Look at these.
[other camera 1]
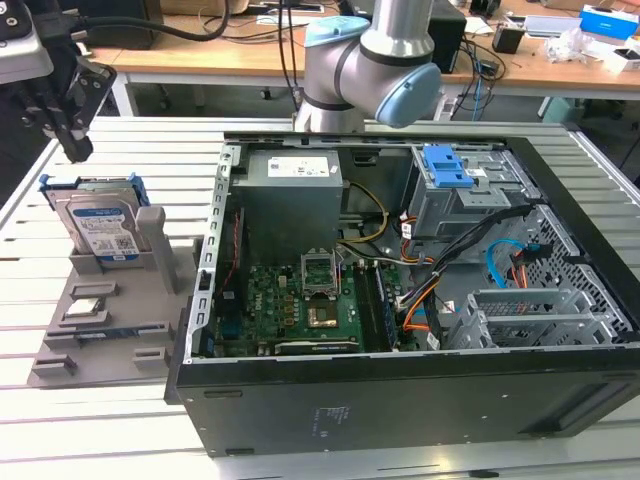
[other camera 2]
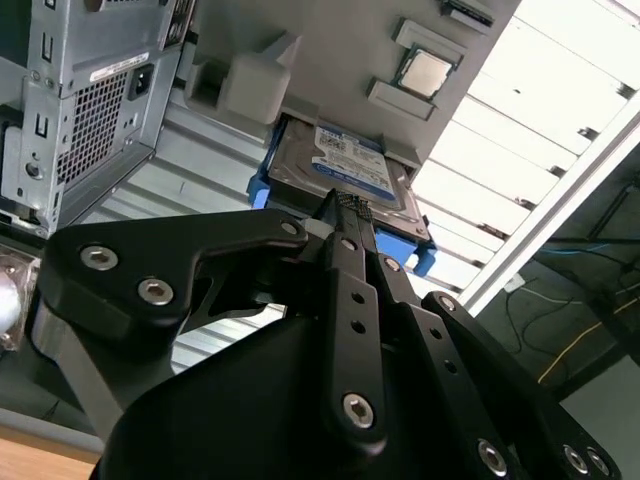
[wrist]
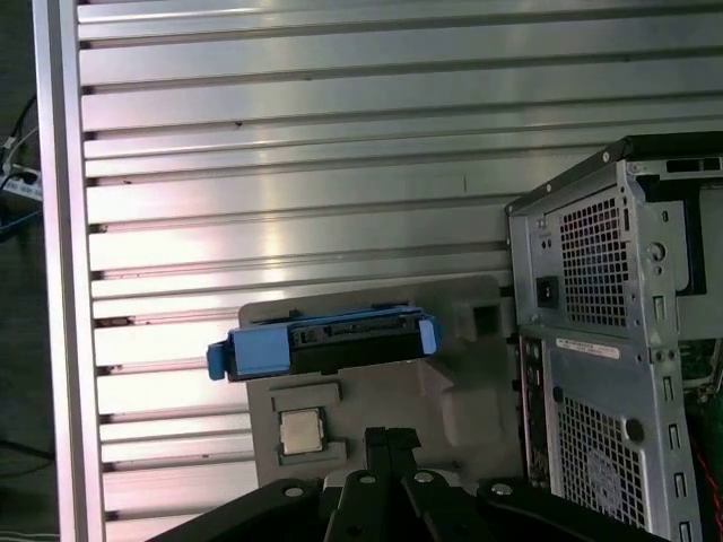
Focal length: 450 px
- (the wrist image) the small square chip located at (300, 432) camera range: 36cm
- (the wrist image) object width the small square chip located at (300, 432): 3cm
